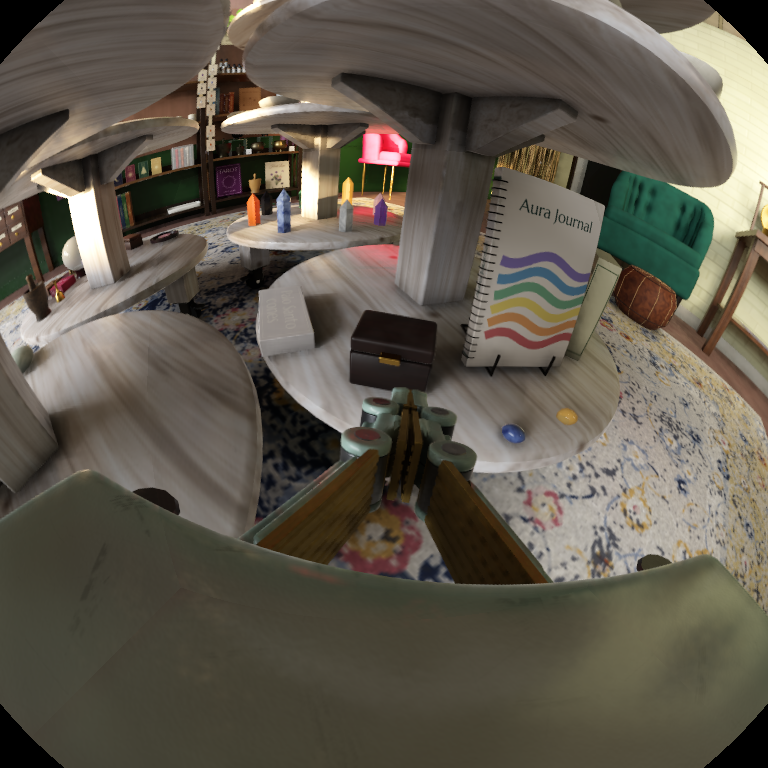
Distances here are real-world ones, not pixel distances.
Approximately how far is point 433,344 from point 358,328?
68 millimetres

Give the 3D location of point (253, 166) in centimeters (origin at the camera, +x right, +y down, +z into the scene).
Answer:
(-109.5, -182.6, 190.0)

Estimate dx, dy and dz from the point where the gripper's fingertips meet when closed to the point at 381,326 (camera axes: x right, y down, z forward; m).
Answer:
(-0.017, -0.076, 0.074)

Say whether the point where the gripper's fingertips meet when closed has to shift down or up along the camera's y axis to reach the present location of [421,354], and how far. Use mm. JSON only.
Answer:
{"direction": "up", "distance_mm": 49}

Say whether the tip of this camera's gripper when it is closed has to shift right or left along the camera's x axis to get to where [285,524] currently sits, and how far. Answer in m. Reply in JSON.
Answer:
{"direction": "left", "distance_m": 0.038}

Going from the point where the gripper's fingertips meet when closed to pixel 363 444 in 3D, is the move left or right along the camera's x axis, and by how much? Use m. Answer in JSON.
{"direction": "left", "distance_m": 0.023}

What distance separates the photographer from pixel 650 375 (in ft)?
2.310

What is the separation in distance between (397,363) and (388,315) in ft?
0.199

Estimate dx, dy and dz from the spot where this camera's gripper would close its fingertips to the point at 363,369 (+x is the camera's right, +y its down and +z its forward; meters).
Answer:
(-0.034, -0.037, 0.079)

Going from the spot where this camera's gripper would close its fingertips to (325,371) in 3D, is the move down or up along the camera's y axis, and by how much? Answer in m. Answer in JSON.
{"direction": "up", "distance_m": 0.037}

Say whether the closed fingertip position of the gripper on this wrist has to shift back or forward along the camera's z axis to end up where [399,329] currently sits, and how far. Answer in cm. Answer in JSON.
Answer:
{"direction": "forward", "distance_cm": 7.3}

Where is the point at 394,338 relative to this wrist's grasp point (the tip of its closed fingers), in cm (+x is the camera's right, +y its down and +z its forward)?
(-0.6, -6.3, 6.1)

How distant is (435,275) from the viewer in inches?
15.64

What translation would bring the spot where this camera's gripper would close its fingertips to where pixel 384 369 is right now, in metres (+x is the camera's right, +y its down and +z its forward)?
(-0.014, -0.037, 0.074)

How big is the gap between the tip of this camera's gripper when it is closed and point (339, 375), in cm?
12.2

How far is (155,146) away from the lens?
18.56 inches

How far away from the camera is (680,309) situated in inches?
52.62

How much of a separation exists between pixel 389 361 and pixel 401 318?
56 millimetres

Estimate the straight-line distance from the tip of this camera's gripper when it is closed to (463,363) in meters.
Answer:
0.163

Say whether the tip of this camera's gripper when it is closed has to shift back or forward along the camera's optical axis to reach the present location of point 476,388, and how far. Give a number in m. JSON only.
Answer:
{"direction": "forward", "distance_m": 0.107}
